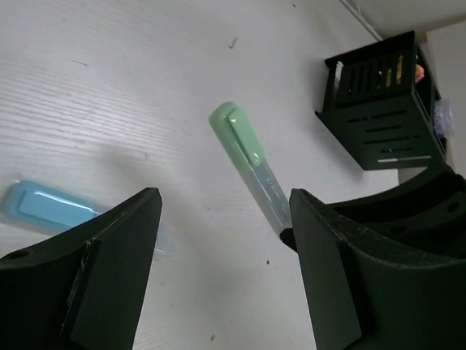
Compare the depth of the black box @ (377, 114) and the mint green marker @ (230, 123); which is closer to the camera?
mint green marker
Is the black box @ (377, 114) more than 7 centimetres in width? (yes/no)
Yes
